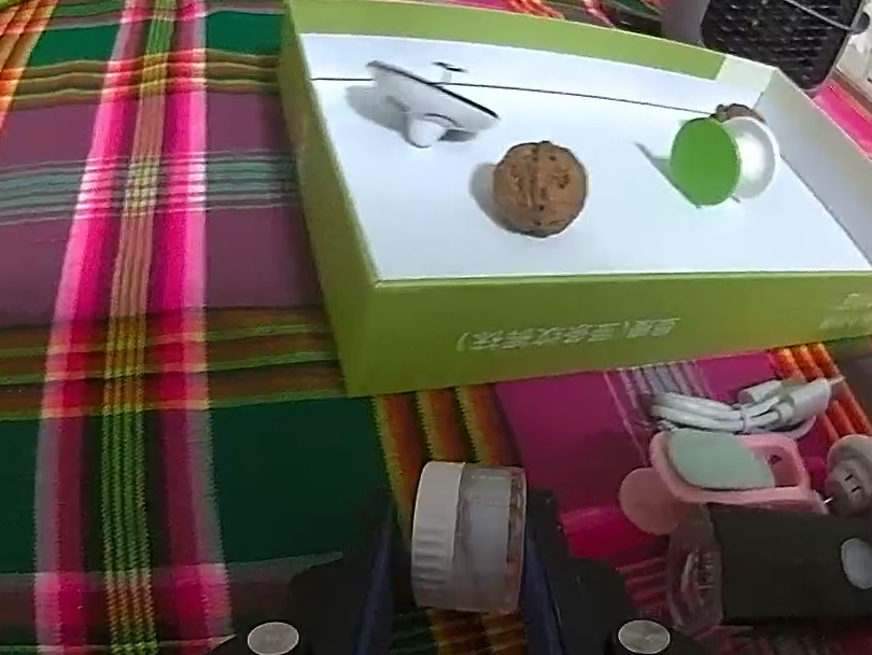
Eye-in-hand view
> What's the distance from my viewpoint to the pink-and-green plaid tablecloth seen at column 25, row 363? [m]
It's about 0.130 metres away.
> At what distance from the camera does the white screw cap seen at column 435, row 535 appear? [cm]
Estimated at 10.7 centimetres.
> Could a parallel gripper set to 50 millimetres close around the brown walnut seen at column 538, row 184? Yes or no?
yes
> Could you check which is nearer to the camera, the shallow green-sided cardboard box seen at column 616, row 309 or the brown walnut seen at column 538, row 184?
The nearer one is the shallow green-sided cardboard box.
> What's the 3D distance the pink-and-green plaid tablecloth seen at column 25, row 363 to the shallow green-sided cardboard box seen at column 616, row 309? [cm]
About 13.7 centimetres apart.
